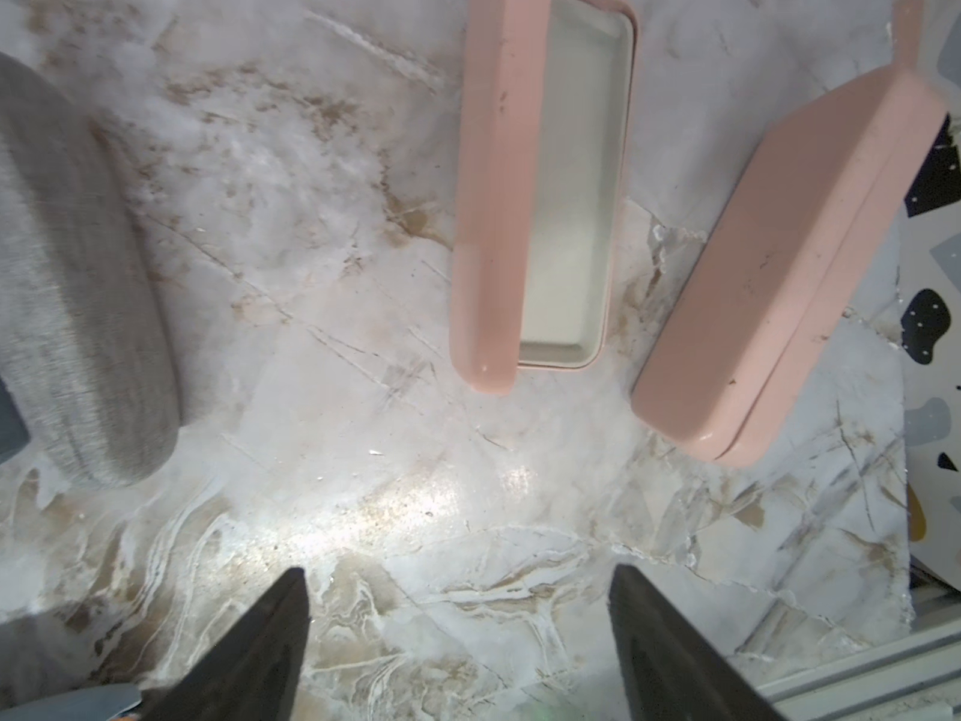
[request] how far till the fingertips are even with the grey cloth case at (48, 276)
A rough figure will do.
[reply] 8 cm
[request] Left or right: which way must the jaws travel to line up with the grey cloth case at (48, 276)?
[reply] Left
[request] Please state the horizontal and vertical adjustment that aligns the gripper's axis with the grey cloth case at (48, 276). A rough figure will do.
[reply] 15 cm to the left, 5 cm up
